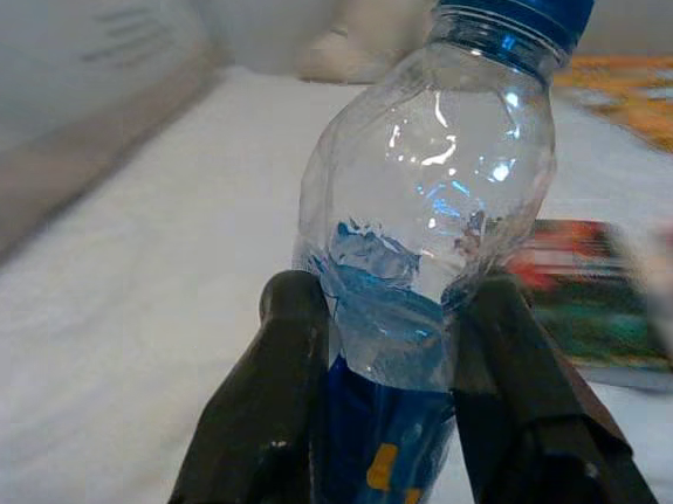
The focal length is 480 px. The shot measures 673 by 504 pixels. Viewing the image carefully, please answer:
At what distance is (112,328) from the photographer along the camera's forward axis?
13.97 inches

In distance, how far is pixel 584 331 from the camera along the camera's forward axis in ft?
1.084

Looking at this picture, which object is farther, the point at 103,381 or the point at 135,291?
the point at 135,291

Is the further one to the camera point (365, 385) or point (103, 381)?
point (103, 381)

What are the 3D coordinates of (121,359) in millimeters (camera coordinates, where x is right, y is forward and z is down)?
(-146, 328, 73)

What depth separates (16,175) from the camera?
47.7 centimetres

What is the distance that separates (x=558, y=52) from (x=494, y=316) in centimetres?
4.6

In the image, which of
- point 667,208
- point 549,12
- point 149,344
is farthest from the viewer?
point 667,208

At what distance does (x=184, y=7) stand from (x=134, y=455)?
93.7 centimetres

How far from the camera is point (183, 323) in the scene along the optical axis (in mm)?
361

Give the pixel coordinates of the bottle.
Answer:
(430,232)

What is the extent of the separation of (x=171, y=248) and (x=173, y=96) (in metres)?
0.496

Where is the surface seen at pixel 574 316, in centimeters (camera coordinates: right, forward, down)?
(17.4, 34.3, 4.7)

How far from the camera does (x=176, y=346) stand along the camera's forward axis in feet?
1.112

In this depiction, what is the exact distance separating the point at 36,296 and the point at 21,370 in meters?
0.089

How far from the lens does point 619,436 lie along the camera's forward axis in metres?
0.063

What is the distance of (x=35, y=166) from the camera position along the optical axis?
50.3 cm

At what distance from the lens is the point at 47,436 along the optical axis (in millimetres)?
280
